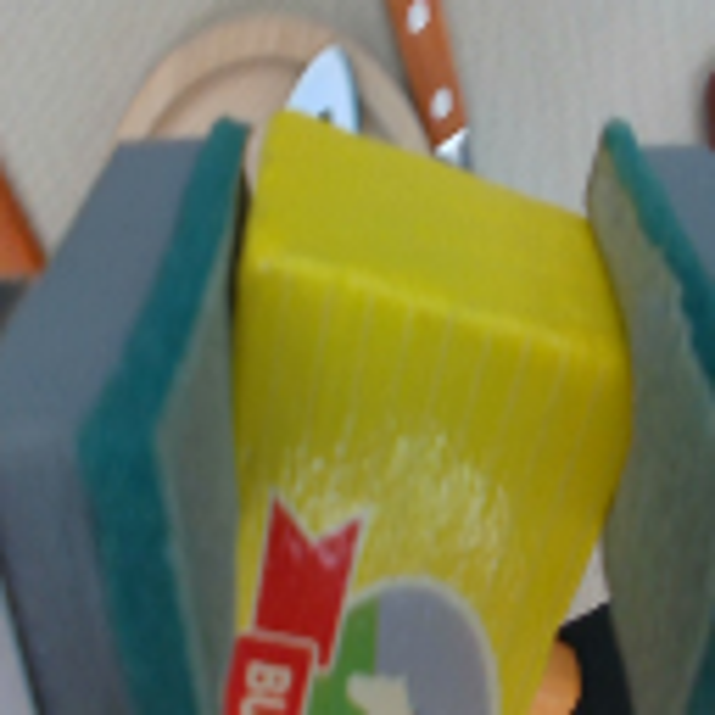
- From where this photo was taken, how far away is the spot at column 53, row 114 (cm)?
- 24.5 centimetres
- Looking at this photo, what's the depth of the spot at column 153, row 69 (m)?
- 0.237 metres
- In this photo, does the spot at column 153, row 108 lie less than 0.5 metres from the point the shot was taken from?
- Yes
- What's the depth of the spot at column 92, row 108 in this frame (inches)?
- 9.6 inches
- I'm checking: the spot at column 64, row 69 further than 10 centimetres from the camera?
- Yes
